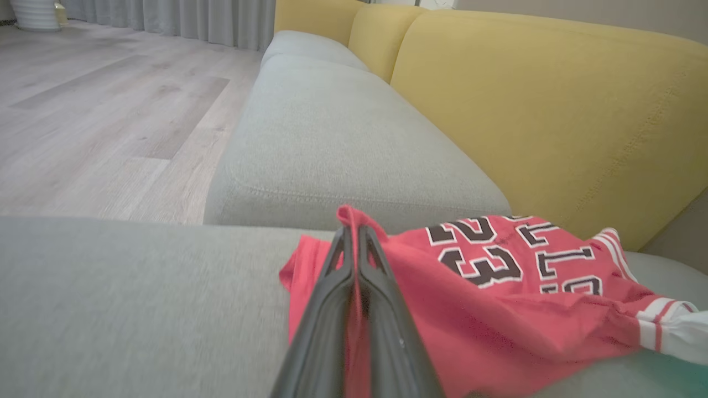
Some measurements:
Operator: the depth at the yellow backrest seen at <552, 110>, in m? A rough figure will do.
Robot: 0.52 m.
Operator: camera to the point at <245, 41> longer than camera to the grey sofa seat seen at <138, 287>? Write 1 for yes and 0 for no.
Robot: 1
Operator: Depth comparison between the point at <108, 251> and the point at <475, 18>: which is farther?
Robot: The point at <475, 18>.
Operator: Along the viewing direction, how far away is the point at <536, 105>, in m? A rough figure will do.
Robot: 0.55 m.
Operator: Which of the point at <196, 257> or the point at <162, 32> is the shorter distance from the camera?
Robot: The point at <196, 257>.
